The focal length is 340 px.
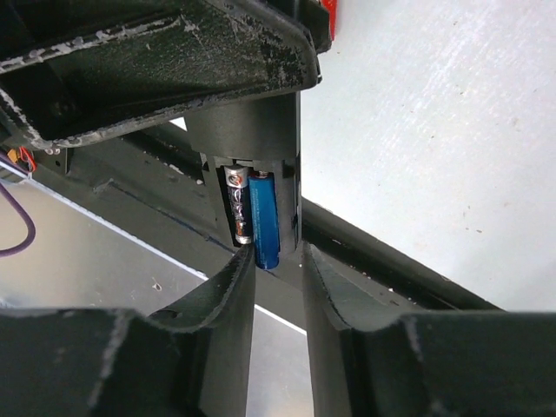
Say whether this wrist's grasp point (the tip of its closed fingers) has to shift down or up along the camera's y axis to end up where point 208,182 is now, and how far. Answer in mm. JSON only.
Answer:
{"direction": "up", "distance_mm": 28}

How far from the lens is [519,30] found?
19.4cm

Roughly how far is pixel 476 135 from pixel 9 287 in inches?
28.26

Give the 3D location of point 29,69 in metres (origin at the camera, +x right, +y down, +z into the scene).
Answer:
(-0.068, -0.038, 0.090)

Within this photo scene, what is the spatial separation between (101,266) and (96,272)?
0.021 meters

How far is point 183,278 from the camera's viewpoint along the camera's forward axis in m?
0.413

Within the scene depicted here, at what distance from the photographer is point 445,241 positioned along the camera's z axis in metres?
0.288

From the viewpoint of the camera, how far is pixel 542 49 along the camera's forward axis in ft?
0.642

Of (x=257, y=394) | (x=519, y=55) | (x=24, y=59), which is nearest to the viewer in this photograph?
(x=24, y=59)

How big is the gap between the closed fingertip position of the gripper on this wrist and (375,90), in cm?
14.7

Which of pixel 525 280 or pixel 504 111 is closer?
pixel 504 111

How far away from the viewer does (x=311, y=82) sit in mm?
90

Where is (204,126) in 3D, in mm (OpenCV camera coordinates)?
(-26, -28, 114)

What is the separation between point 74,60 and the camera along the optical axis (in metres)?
0.092

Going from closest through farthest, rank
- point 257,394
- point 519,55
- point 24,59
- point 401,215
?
point 24,59 → point 519,55 → point 401,215 → point 257,394

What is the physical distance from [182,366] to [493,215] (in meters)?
0.278

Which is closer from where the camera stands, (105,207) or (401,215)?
(401,215)

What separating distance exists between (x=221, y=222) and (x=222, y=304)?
0.073m

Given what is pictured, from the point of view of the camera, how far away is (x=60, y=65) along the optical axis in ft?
0.307

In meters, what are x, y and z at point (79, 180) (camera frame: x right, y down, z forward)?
(-0.219, -0.033, 0.364)

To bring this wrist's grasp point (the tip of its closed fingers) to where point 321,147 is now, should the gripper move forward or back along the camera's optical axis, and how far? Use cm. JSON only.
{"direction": "forward", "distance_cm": 12.0}

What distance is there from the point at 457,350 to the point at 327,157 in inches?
9.83

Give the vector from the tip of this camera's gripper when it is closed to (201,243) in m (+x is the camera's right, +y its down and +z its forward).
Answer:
(-0.085, 0.019, 0.217)

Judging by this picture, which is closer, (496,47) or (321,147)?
(496,47)

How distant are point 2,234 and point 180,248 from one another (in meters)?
0.309

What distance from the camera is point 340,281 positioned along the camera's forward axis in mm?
97

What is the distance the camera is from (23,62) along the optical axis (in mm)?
85
